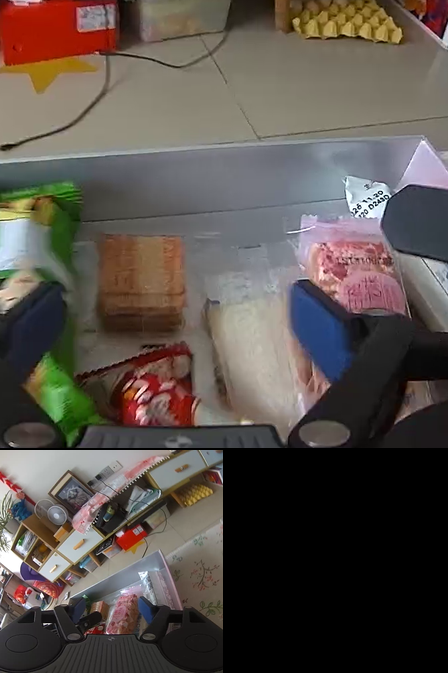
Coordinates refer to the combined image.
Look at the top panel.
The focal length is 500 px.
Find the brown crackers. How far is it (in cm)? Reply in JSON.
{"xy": [140, 284], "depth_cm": 19.4}
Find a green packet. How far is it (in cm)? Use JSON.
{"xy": [13, 246], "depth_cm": 17.3}
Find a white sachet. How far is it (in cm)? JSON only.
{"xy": [365, 197], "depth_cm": 23.3}
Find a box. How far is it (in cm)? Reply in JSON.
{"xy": [180, 179], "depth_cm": 23.2}
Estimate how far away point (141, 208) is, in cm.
23.7
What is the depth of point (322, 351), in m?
0.107
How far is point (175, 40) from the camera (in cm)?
98.4
